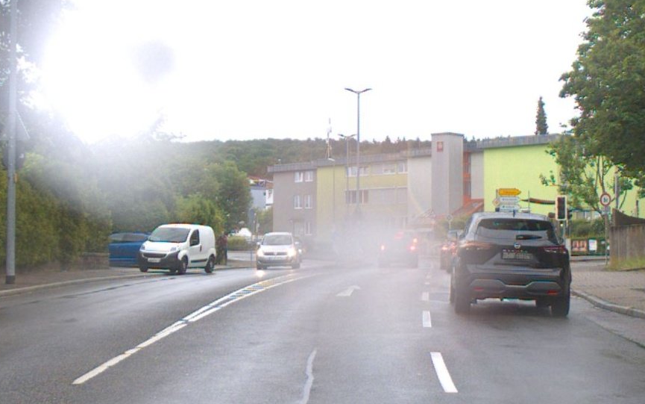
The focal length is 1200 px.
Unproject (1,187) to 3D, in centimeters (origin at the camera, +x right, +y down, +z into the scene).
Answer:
(-854, -38, 3204)

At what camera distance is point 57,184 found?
128ft

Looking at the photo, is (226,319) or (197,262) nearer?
(226,319)

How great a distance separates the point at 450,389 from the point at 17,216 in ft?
81.7

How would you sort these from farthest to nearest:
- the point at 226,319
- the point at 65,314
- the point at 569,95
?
the point at 569,95 → the point at 65,314 → the point at 226,319

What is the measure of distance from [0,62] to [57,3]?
267 centimetres

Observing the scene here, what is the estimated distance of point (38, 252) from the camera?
34935mm

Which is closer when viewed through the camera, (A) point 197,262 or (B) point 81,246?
(B) point 81,246

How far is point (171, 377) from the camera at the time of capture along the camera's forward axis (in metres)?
10.9

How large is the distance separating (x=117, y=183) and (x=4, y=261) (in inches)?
751

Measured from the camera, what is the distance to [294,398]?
9.76 meters

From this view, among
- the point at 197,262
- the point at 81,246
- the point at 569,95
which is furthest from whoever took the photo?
the point at 569,95

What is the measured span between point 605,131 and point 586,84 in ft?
27.6

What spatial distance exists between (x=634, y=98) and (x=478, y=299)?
30.6m

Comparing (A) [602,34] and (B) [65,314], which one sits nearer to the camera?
(B) [65,314]

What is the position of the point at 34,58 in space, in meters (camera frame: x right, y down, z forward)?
(-8.08, -3.82, 33.78)

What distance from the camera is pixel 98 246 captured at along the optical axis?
143ft

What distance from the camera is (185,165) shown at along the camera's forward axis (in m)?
74.6

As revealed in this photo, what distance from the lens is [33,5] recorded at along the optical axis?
3488cm

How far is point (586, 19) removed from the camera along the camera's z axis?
171ft

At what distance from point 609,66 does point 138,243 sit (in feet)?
67.8

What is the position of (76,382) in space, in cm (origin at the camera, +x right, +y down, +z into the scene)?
(-216, 151, 1054)

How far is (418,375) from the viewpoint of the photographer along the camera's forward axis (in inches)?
444
